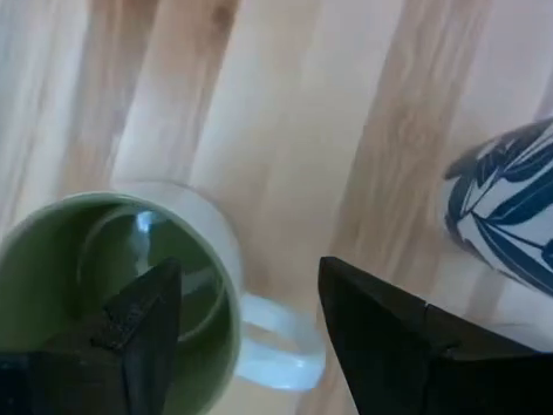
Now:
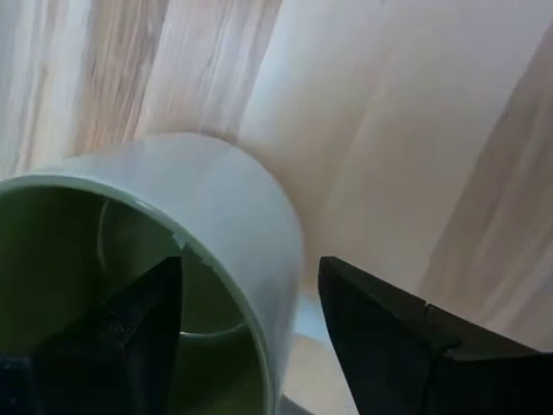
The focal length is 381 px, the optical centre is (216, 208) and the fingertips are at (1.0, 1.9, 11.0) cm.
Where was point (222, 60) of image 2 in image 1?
[175, 131]
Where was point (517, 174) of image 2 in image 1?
[367, 202]
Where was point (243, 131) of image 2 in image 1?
[192, 180]
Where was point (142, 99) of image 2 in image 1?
[113, 161]
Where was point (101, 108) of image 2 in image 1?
[79, 169]
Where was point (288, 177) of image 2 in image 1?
[228, 214]
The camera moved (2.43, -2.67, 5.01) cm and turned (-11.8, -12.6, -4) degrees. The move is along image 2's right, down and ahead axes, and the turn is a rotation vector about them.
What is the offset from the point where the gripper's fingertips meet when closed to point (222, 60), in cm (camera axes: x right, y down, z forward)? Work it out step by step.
Same point in image 1: (175, 131)
Lens distortion: small
Corrected for the turn = (175, 131) rotated by (11.8, 12.6, 4) degrees = (268, 44)
Disparity in x = 268 - 222 = 46 px
Pixels from centre = 268 - 216 = 52 px
Depth = (focal length * move right - pixels from centre * move ahead) / disparity = (381 * 2.43 - 52 * 5.01) / 46 = (925.83 - 260.52) / 46 = 665.31 / 46 = 14.5 cm
Right of the camera = (x - centre x) * depth / focal length = (222 - 216) * 14.5 / 381 = 0.2 cm
Down from the camera = (y - centre y) * depth / focal length = (60 - 208) * 14.5 / 381 = -5.6 cm
From the fingertips = (right, down, depth) - fingertips = (0.2, -5.6, 14.5) - (1.0, 1.9, 11.0) = (-0.8, -7.5, 3.5) cm
Between the fingers? no
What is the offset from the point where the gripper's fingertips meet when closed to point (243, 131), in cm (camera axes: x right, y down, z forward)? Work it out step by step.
Same point in image 1: (192, 180)
Lens distortion: small
Corrected for the turn = (192, 180) rotated by (11.8, 12.6, 4) degrees = (282, 99)
Disparity in x = 282 - 243 = 39 px
Pixels from centre = 282 - 216 = 66 px
Depth = (focal length * move right - pixels from centre * move ahead) / disparity = (381 * 2.43 - 66 * 5.01) / 39 = (925.83 - 330.66) / 39 = 595.17 / 39 = 15.3 cm
Right of the camera = (x - centre x) * depth / focal length = (243 - 216) * 15.3 / 381 = 1.1 cm
Down from the camera = (y - centre y) * depth / focal length = (131 - 208) * 15.3 / 381 = -3.1 cm
From the fingertips = (right, down, depth) - fingertips = (1.1, -3.1, 15.3) - (1.0, 1.9, 11.0) = (0.1, -5.0, 4.3) cm
Between the fingers? no
